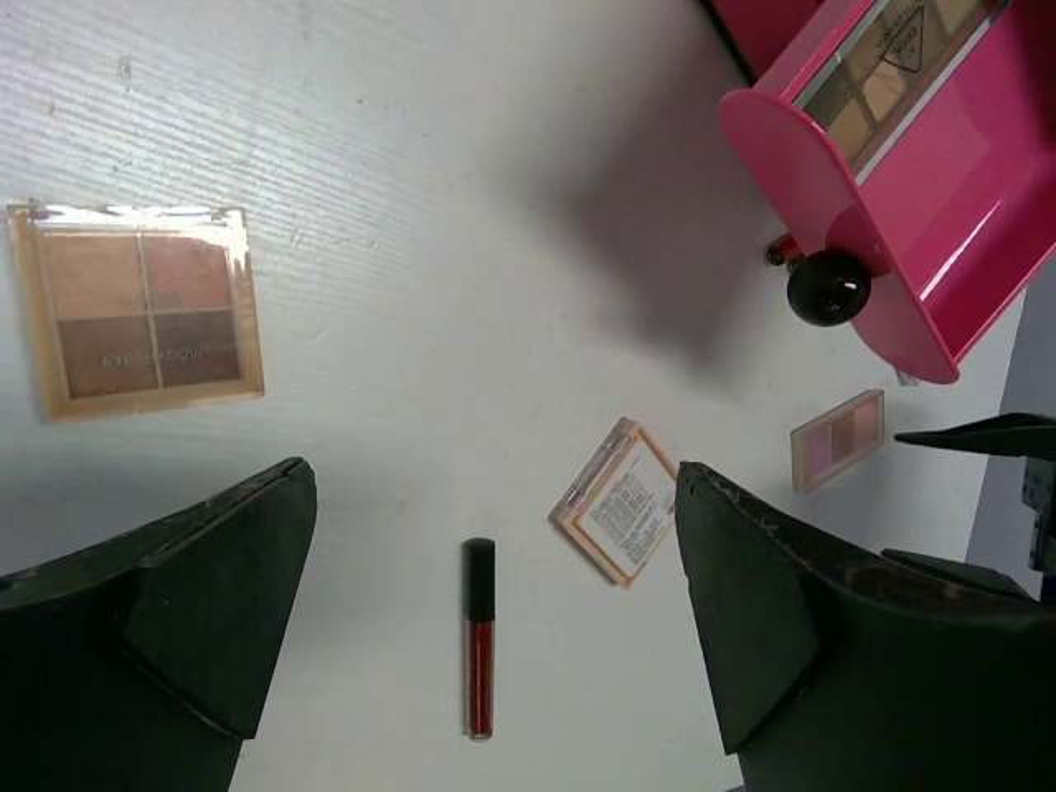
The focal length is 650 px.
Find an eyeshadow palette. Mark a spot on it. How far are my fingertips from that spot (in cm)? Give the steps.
Where the fingertips would meet: pixel (492, 475), depth ~ 14.9 cm
Eyeshadow palette: pixel (141, 309), depth ~ 21.5 cm
Forward = object depth - fingertip depth = 21.5 - 14.9 = 6.6 cm
Right of the fingertips ~ -12.0 cm
Down from the fingertips ~ -4.8 cm
Total distance = sqrt(forward**2 + right**2 + down**2) = sqrt(6.6**2 + (-12.0)**2 + (-4.8)**2) = 14.5 cm
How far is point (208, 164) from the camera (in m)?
0.224
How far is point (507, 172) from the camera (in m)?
0.292
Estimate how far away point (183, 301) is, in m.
0.222
